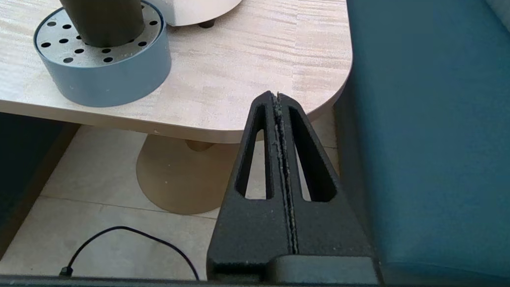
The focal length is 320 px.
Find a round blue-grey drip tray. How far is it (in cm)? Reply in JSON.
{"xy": [104, 76], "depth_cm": 28.1}
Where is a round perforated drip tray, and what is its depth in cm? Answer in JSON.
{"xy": [60, 45], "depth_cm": 29.1}
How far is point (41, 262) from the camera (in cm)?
93.0
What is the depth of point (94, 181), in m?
1.10
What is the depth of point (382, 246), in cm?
56.9
